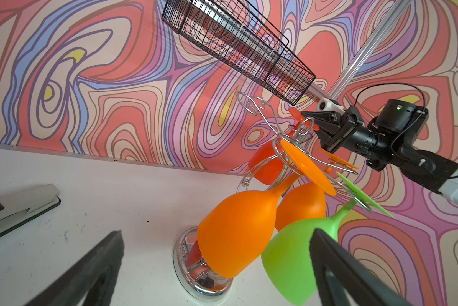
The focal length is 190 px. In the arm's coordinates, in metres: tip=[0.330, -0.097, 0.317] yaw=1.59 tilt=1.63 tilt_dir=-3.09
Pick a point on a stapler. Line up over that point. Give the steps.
Stapler: pixel (2, 212)
Going straight down, the gripper lands: below the picture
Gap right in the picture ≈ -0.219 m
Gap up in the picture ≈ 0.153 m
Picture right, in the arm's axes = (cos(yaw), sin(yaw)) = (cos(1.59), sin(1.59)) = (-0.019, 1.000)
Picture up, in the arm's axes = (-sin(yaw), cos(yaw)) = (-1.000, -0.019)
Move = gap right · picture right + gap up · picture up = -0.219 · (-0.019, 1.000) + 0.153 · (-1.000, -0.019) = (-0.149, -0.222) m
Target = tip + move = (0.330, -0.097) + (-0.149, -0.222) = (0.181, -0.319) m
Length of the move = √((-0.149)² + (-0.222)²) = 0.267 m
Lined up before moving (within 0.02 m)? 0.267 ≥ 0.02, so no
